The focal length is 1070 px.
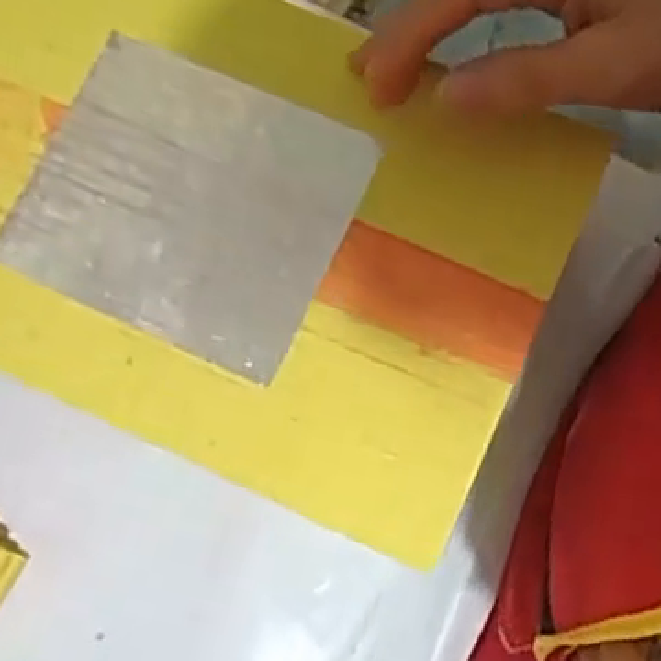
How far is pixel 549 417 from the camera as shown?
0.481 m

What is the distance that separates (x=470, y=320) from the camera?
0.341 meters

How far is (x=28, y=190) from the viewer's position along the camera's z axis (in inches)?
14.32

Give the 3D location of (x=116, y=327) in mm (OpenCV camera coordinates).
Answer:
(-68, -1, 353)

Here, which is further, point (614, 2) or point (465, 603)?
point (465, 603)

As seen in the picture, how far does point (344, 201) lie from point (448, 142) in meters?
0.040

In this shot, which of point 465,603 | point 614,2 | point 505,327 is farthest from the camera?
point 465,603

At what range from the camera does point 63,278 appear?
14.07 inches

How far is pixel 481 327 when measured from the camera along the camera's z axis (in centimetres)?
34.1

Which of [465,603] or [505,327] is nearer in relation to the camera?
[505,327]

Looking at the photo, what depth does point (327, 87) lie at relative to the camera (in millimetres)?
364

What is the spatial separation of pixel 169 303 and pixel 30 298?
45mm

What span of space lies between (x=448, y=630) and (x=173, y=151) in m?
0.225

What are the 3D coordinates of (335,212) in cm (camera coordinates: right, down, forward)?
(0.2, -4.0, 35.7)

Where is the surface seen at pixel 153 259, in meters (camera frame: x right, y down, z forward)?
(-0.057, -0.024, 0.357)

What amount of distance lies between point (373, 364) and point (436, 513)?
0.166 feet

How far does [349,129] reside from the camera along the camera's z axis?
1.181ft

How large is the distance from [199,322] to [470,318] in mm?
88

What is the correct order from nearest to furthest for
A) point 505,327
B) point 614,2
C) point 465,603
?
point 614,2 < point 505,327 < point 465,603

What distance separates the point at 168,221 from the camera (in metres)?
0.359

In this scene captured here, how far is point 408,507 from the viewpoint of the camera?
0.338 metres

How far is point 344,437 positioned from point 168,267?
0.081m
